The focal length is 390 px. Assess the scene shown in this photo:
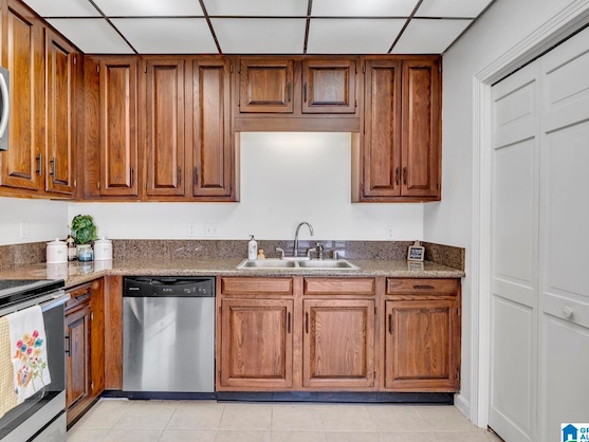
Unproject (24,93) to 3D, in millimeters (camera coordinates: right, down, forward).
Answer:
(-1476, -697, 2065)

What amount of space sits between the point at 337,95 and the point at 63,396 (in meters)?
2.46

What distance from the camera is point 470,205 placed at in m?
2.38

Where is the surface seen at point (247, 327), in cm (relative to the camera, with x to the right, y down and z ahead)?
(-30, 69, 250)

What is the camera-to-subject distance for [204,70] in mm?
2760

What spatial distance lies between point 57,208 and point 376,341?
2.55m

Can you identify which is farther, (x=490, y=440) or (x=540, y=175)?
(x=490, y=440)

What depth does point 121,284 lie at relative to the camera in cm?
249

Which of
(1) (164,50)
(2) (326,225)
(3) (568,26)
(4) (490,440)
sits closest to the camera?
(3) (568,26)

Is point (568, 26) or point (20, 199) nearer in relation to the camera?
point (568, 26)

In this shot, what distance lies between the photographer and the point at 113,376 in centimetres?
248

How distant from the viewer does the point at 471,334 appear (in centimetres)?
238

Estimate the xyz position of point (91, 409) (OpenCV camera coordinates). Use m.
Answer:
(-1.30, 1.20, 2.42)

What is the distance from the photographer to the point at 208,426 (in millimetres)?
2268

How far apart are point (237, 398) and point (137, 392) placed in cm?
66

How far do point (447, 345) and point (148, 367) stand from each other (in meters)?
1.95

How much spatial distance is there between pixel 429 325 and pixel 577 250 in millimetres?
1105

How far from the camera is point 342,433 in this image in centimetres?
224

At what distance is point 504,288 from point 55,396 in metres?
2.36

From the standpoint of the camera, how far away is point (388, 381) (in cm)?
252

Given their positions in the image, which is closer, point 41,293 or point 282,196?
point 41,293

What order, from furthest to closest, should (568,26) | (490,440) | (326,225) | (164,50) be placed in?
(326,225) > (164,50) > (490,440) > (568,26)

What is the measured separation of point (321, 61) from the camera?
2.75 m
